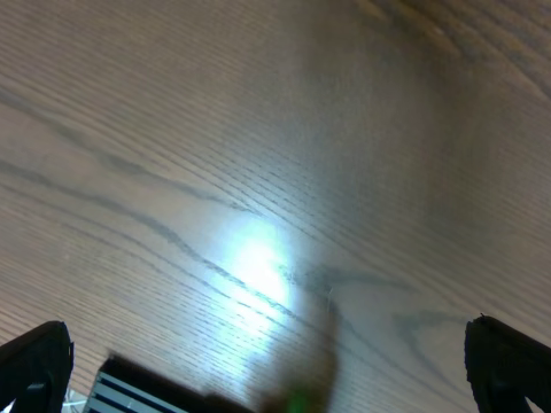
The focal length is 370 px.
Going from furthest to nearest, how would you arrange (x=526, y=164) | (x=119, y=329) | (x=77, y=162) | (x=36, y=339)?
(x=119, y=329) → (x=77, y=162) → (x=526, y=164) → (x=36, y=339)

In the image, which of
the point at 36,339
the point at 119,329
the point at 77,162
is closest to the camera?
the point at 36,339

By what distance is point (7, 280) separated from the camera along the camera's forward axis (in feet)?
1.21

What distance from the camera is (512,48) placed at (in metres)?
0.27

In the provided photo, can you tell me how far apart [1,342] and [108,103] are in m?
0.28

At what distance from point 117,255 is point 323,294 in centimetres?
19.4

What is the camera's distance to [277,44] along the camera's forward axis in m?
0.29

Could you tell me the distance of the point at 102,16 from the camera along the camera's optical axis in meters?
0.30

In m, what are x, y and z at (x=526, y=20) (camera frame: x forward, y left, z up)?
(0.269, -0.184, 0.137)

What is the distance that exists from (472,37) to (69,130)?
338 millimetres

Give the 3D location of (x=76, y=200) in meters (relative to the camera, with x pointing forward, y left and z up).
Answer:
(0.341, 0.182, 0.006)

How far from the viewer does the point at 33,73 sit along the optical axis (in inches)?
12.58

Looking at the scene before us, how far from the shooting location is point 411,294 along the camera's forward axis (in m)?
0.33

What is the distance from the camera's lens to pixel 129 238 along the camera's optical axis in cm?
34.4

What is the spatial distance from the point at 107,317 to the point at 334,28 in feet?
1.10

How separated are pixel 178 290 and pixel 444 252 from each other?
242mm

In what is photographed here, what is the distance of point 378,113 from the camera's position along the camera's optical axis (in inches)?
11.64

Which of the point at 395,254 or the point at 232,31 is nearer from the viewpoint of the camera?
the point at 232,31

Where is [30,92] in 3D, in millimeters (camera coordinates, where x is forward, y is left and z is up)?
(323, 213, 99)

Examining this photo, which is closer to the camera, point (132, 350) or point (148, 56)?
point (148, 56)

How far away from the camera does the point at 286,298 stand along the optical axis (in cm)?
34.1

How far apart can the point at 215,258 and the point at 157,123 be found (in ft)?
0.42

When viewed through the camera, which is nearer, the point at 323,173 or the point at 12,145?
the point at 323,173
